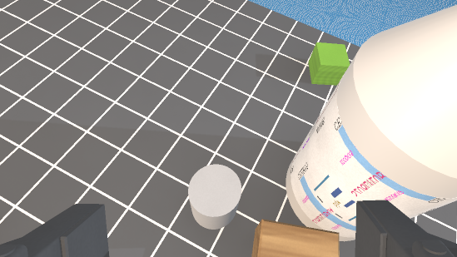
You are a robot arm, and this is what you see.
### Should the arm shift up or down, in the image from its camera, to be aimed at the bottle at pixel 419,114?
up

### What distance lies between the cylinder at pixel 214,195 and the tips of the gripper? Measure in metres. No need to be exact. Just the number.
0.06

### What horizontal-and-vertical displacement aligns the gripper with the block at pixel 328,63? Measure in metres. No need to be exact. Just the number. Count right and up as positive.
(0.06, 0.06)

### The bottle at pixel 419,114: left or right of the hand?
right

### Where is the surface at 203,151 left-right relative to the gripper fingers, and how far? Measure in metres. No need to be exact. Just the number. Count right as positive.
-0.03

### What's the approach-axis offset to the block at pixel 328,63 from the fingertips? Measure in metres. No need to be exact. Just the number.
0.15

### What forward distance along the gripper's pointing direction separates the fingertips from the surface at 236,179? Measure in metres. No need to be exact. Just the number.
0.07

